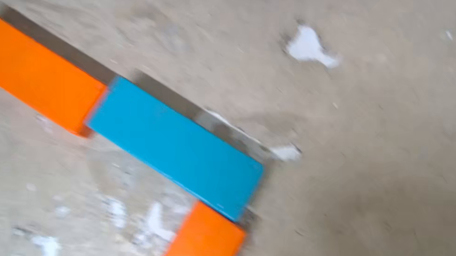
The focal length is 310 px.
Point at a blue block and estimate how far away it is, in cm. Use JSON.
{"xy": [157, 134], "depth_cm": 15.9}
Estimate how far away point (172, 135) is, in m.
0.160
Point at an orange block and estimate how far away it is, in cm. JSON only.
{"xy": [5, 55], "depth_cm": 16.7}
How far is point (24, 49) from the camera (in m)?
0.168
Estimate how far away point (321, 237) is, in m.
0.165
